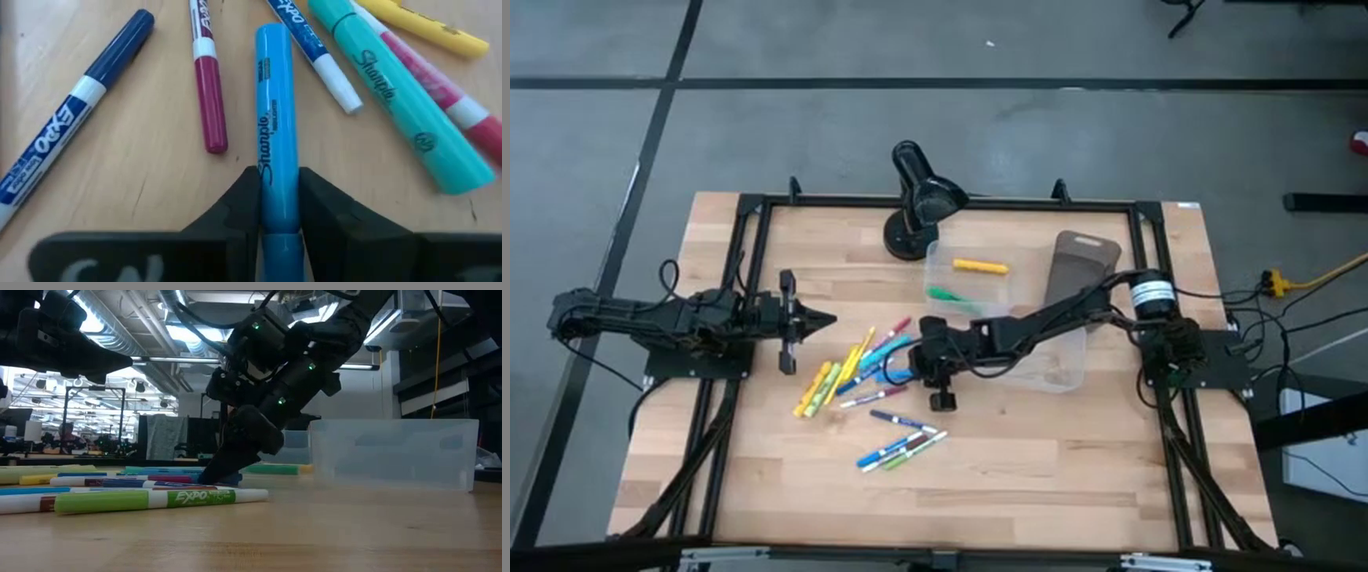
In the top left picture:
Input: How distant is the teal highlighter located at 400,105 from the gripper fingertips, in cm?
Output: 7 cm
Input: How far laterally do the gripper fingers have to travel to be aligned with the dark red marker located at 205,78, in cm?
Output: left: 3 cm
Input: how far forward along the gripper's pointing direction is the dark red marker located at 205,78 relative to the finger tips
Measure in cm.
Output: 2 cm
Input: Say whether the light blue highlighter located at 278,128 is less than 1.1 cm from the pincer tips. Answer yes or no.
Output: no
